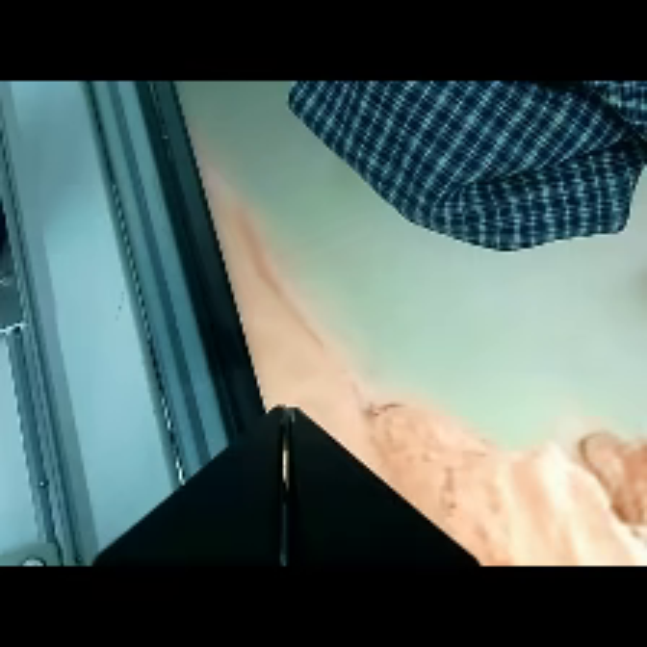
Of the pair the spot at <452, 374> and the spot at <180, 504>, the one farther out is the spot at <452, 374>.
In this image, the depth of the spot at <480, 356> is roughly 419 millimetres.
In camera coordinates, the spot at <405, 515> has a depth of 105 millimetres.
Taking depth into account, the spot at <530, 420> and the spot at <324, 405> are 128 millimetres apart.
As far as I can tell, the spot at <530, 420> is 400 millimetres from the camera.
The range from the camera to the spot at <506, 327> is 419 millimetres.
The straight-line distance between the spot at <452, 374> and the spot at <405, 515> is 329 millimetres.
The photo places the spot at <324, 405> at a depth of 440 millimetres.
